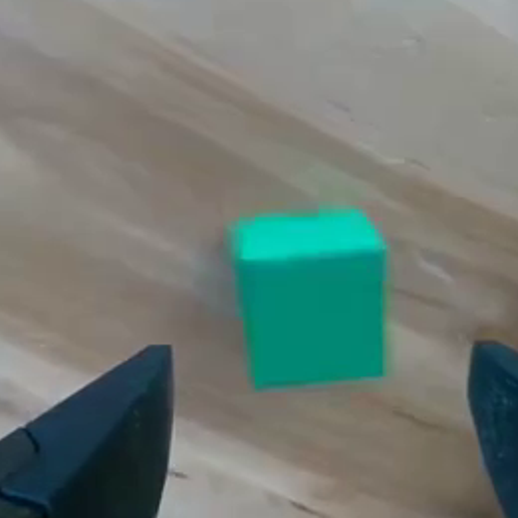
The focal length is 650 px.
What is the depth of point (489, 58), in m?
0.152
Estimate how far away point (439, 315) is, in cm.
17.2
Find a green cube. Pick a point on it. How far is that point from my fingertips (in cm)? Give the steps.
Where the fingertips would meet: at (328, 369), depth: about 10.9 cm
Green cube: at (309, 258), depth: about 13.3 cm
Forward = object depth - fingertip depth = 13.3 - 10.9 = 2.4 cm
Right of the fingertips: about -0.1 cm
Down from the fingertips: about -1.9 cm
Straight-line distance = sqrt(forward^2 + right^2 + down^2) = sqrt(2.4^2 + (-0.1)^2 + (-1.9)^2) = 3.1 cm
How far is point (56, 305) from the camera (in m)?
0.164
